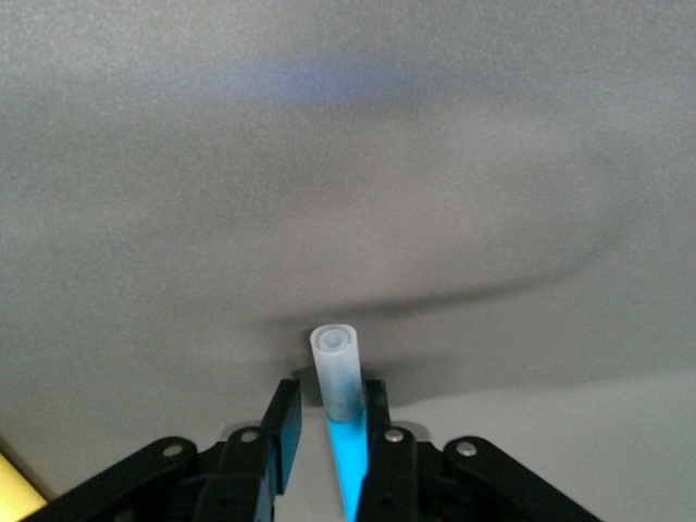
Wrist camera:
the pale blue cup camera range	pale blue cup not found
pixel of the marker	(x=335, y=364)
